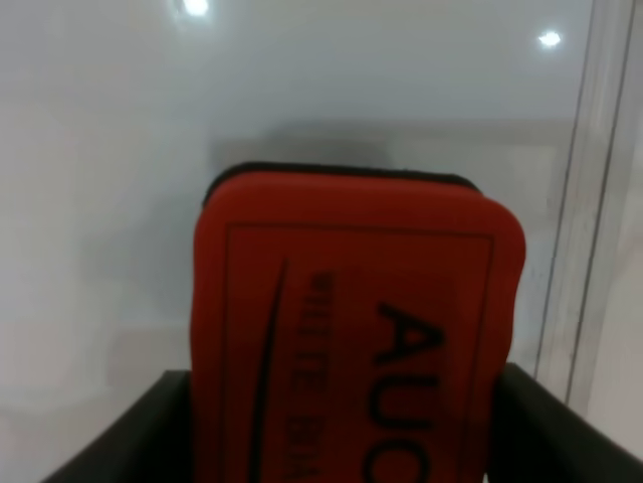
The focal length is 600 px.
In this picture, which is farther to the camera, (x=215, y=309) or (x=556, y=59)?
(x=556, y=59)

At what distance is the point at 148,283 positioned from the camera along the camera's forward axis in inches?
6.60

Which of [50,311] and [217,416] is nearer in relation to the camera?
[217,416]

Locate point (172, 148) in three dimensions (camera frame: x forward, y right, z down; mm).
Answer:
(162, -39, -26)

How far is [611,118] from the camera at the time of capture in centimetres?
18.1

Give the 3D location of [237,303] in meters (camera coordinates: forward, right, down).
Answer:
(0.104, -0.014, 0.010)

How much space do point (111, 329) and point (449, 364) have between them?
0.101m

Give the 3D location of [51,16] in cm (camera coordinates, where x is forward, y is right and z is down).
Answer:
(15.2, -6.6, -5.7)

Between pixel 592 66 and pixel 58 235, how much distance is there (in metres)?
0.156

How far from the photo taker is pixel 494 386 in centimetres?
11.1

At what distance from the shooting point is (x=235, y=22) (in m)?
0.159

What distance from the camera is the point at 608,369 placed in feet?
0.659

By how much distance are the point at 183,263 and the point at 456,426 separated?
0.089 m

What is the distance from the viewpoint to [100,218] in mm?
163

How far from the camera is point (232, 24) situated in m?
0.158

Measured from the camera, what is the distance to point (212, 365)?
107mm

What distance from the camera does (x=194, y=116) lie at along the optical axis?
0.161m

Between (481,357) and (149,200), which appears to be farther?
(149,200)

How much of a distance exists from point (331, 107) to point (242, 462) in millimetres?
97

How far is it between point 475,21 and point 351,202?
93mm

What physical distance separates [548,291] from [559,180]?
3.4cm
